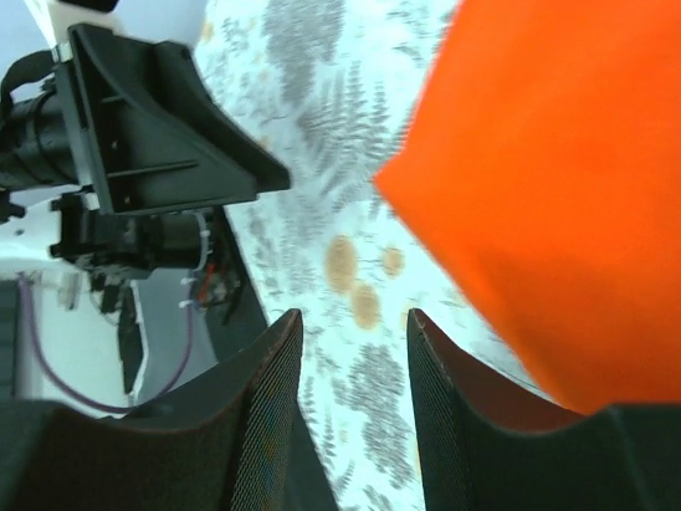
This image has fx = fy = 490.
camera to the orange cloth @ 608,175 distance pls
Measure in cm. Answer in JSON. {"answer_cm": 15.1}
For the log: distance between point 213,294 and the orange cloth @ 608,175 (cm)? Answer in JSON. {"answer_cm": 45.1}
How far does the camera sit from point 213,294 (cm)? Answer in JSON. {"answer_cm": 53.7}
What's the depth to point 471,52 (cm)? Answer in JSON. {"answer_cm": 20.4}
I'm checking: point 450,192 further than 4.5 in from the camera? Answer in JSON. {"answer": true}
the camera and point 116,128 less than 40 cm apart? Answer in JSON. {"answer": true}
